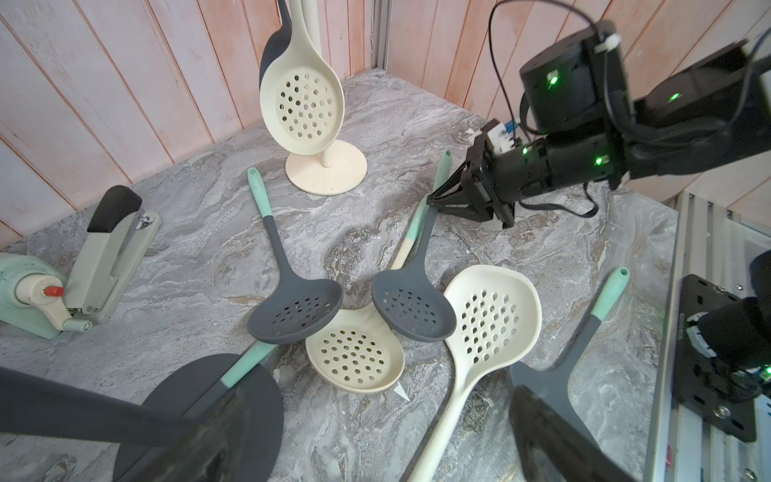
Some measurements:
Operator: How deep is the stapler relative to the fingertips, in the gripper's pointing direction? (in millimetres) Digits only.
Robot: 171
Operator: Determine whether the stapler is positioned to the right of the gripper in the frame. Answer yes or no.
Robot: no
